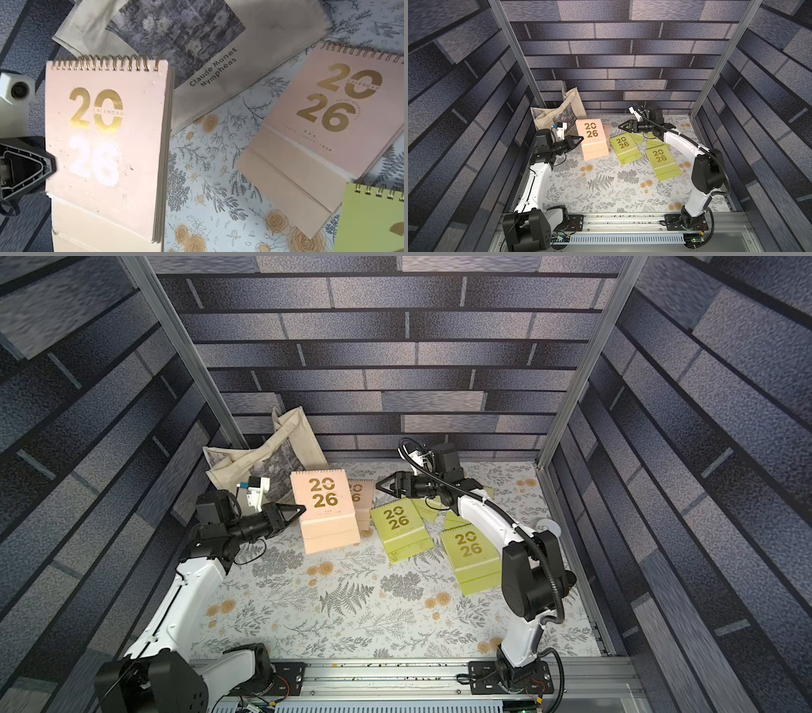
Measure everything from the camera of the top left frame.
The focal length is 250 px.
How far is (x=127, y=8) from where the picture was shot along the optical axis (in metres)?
0.364

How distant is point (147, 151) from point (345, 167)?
0.234 m

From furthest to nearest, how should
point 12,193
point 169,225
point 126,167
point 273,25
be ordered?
point 169,225
point 273,25
point 12,193
point 126,167

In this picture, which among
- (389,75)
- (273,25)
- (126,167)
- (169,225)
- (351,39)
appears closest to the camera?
(126,167)

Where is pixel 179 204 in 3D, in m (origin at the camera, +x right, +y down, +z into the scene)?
(-0.045, 0.139, 0.460)

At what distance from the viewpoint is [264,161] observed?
38.0 centimetres

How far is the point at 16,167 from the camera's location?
9.61 inches

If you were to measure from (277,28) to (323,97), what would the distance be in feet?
0.441

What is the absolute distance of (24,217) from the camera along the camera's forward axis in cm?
63.9

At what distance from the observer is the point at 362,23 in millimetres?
380

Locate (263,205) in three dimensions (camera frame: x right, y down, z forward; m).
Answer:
(0.082, 0.104, 0.357)

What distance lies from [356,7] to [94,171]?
1.361 feet

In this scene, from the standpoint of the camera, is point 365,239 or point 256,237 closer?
point 365,239

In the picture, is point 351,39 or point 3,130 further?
point 351,39

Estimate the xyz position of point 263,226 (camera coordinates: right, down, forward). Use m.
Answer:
(0.079, 0.126, 0.343)

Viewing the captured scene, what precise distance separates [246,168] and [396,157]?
17.3 cm

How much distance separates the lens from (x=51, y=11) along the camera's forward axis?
1.653 feet

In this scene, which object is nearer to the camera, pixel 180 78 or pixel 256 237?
pixel 256 237

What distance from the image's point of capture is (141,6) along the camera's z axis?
374 mm

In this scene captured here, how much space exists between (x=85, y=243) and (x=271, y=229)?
0.756 ft

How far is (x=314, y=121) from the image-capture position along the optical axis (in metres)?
0.351

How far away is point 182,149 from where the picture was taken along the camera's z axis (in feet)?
1.717

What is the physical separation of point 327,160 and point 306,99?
89mm
